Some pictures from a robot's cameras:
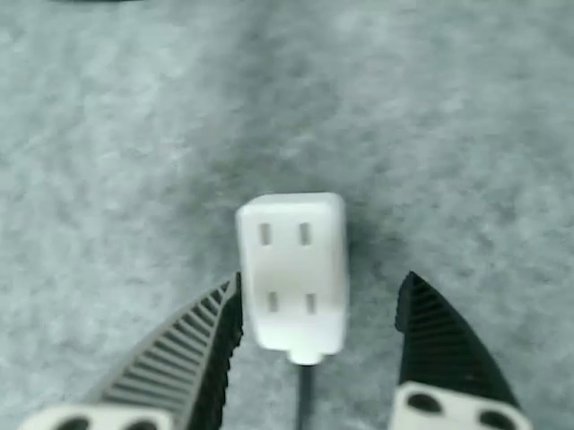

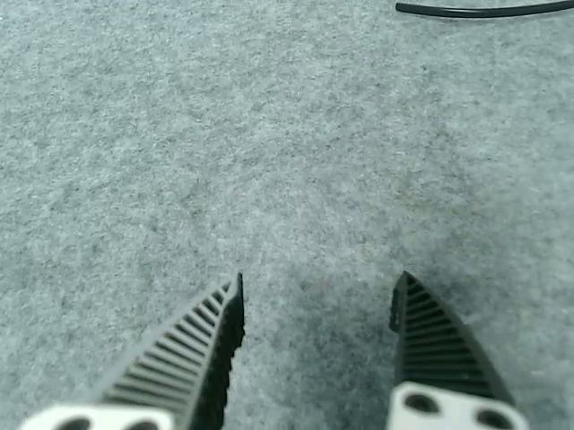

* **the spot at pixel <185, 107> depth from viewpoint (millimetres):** 246
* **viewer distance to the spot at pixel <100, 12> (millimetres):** 309
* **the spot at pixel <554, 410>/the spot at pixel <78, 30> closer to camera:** spot at pixel <554, 410>
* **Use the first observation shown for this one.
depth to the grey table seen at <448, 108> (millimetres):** 125
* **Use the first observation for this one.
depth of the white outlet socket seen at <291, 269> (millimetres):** 118
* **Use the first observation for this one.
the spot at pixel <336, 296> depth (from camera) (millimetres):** 118
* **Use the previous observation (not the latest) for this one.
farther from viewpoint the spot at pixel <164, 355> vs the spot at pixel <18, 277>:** spot at pixel <18, 277>
